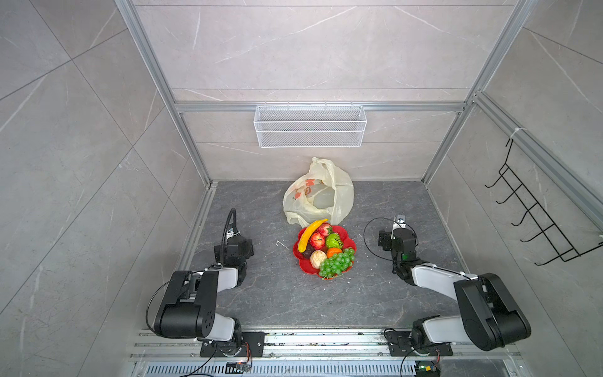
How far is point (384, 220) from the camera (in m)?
1.070
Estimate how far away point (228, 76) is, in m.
0.855
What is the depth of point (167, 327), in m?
0.433
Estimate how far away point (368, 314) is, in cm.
81.5
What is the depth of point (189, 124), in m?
1.005
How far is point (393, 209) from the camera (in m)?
1.113
